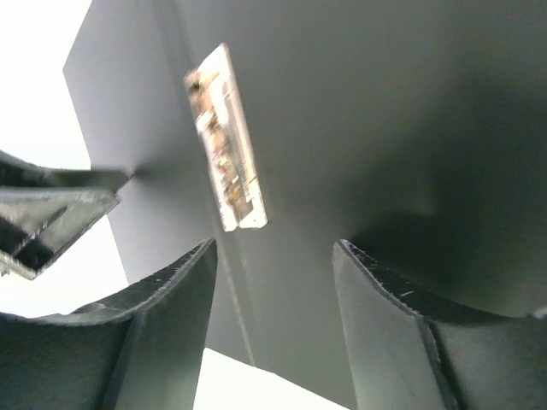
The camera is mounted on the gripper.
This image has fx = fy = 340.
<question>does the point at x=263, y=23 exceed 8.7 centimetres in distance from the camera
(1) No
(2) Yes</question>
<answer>2</answer>
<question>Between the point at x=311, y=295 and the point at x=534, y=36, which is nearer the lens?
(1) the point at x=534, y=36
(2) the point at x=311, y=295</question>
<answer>1</answer>
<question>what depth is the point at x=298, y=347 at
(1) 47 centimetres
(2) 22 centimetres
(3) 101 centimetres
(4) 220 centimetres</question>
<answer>2</answer>
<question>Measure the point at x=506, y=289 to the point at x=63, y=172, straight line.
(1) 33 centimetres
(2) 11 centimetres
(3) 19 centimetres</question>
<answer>1</answer>
